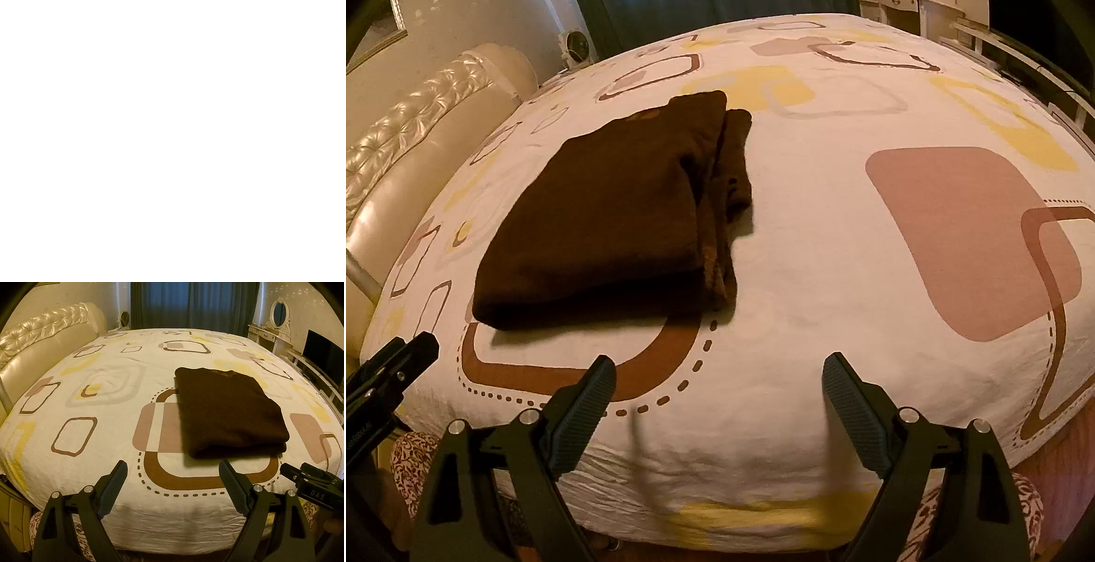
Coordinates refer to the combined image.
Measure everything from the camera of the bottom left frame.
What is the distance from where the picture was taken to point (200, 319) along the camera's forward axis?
201.4 cm

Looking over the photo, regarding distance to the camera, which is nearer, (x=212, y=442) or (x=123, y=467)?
(x=123, y=467)

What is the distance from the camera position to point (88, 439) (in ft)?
0.669

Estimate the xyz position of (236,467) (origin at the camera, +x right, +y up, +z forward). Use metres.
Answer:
(0.095, -0.061, 0.173)

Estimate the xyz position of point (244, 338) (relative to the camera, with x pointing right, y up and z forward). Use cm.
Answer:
(79.4, 97.7, 107.3)

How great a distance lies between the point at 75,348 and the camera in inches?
30.11

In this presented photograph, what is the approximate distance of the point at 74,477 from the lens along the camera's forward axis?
6.07 inches

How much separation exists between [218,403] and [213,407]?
0.75 inches

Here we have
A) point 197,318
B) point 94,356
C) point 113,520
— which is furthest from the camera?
point 197,318

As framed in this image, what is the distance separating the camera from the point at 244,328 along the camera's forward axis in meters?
1.997

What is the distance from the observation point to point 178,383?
0.284 metres

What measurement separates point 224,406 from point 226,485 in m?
0.147

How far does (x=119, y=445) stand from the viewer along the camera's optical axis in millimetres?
197

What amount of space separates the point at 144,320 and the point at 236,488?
3.028 metres

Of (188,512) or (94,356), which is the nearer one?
(188,512)

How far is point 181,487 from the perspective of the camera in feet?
0.510

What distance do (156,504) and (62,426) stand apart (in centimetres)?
27.0
